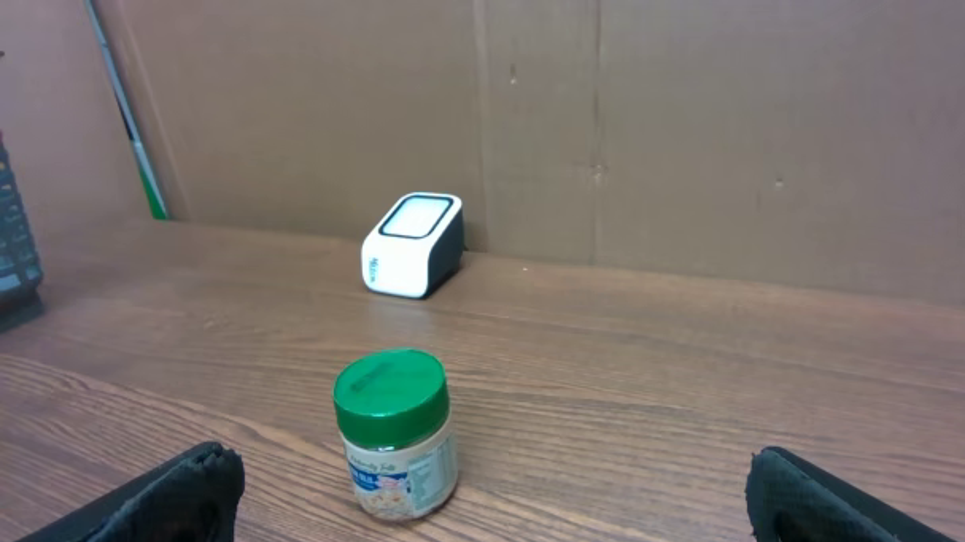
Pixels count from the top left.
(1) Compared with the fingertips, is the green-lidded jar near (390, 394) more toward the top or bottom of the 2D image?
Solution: top
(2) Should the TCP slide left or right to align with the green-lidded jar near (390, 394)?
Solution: left
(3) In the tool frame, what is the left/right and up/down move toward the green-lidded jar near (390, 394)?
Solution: left: 6.5 cm / down: 10.5 cm
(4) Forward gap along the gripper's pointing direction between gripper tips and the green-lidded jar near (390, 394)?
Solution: 16.5 cm
